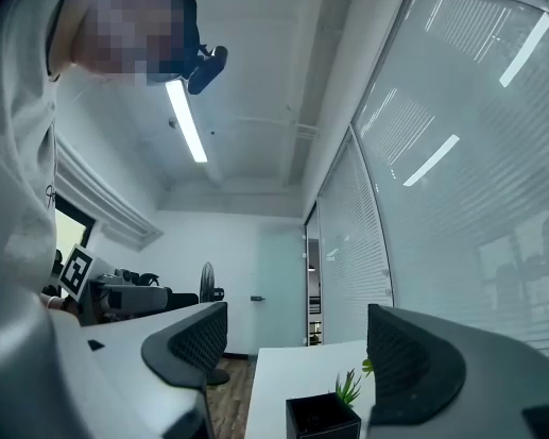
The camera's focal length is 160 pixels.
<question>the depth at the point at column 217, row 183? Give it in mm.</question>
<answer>~3354 millimetres</answer>
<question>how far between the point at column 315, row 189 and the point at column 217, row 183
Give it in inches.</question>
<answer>~85.4 inches</answer>
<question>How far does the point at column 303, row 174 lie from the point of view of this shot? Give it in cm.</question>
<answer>~335.2 centimetres</answer>
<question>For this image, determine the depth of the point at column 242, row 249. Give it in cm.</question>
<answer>~272.5 centimetres</answer>
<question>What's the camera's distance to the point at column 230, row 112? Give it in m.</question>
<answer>~2.178 metres</answer>
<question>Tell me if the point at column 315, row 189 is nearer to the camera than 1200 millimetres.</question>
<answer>no</answer>
